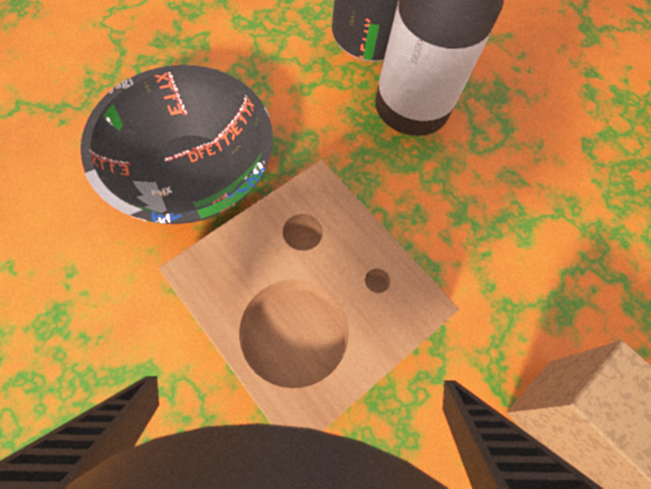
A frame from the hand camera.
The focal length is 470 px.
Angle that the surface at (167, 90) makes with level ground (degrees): 59
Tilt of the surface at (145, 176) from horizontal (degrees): 40
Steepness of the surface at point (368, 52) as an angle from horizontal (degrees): 90
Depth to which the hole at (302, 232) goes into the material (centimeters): 1.5
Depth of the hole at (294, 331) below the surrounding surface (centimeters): 1.7
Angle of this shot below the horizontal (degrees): 67
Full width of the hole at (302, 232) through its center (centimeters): 1.9
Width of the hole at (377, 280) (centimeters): 1.2
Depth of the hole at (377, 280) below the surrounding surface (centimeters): 0.9
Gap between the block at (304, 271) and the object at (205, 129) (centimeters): 0.5
